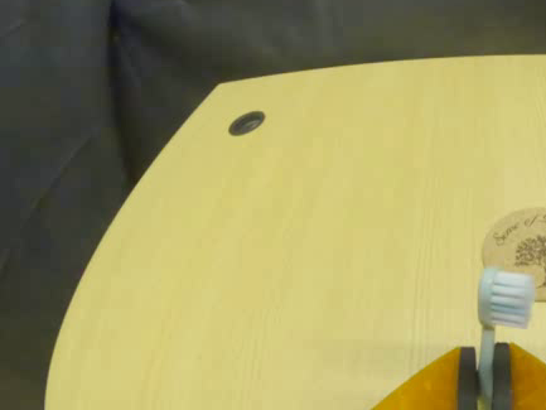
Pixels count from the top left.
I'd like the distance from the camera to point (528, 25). Seen from the camera, point (528, 25) lies at a depth of 52.5 centimetres.
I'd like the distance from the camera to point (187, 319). Seen from the camera, point (187, 319) lies at a depth of 41.3 centimetres.
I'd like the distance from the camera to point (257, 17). Seen from the camera, point (257, 17) lies at a depth of 74.5 centimetres.
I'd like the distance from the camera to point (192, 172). Seen from the camera, point (192, 172) lies at a depth of 62.0 centimetres.
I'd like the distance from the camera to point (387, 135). Seen from the camera, point (387, 135) lies at a depth of 49.5 centimetres.
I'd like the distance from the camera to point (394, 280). Seen from the camera, point (394, 280) lies at a depth of 34.1 centimetres.
